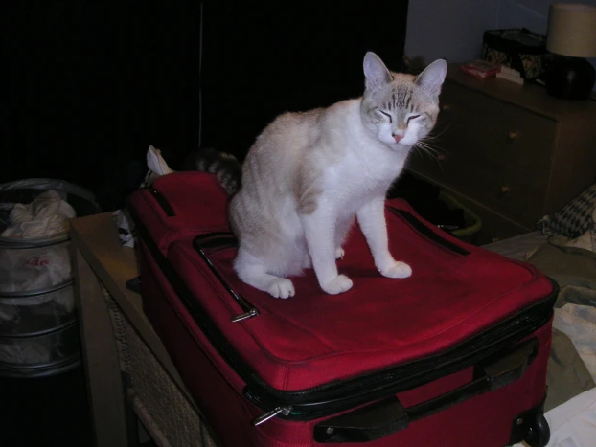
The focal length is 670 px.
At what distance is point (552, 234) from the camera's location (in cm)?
205

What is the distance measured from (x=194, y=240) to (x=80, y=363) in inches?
49.1

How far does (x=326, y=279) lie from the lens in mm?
1025

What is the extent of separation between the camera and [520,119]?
2.49 meters

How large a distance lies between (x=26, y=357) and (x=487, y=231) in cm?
178

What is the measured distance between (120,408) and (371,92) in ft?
3.74

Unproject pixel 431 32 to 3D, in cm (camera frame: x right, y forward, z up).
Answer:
(60, 299, 86)

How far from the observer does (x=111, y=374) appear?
66.5 inches

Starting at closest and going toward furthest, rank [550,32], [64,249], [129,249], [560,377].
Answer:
[560,377] < [129,249] < [64,249] < [550,32]

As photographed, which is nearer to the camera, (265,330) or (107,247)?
(265,330)

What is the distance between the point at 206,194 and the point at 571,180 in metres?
1.66

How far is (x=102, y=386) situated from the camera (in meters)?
1.69

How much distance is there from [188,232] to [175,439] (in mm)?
506

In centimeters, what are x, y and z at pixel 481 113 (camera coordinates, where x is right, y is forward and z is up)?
(73, 264, 44)

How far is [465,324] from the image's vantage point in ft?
2.84

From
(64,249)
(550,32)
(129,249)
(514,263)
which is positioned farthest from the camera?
(550,32)

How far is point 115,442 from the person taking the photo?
1819 mm

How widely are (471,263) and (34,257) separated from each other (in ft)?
4.71

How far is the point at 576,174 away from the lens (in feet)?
8.19

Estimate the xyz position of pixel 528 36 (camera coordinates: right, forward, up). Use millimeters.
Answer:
(997, 2854, 808)

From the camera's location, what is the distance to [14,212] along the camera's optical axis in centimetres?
210

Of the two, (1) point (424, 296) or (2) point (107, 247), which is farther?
(2) point (107, 247)

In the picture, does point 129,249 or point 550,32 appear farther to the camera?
point 550,32
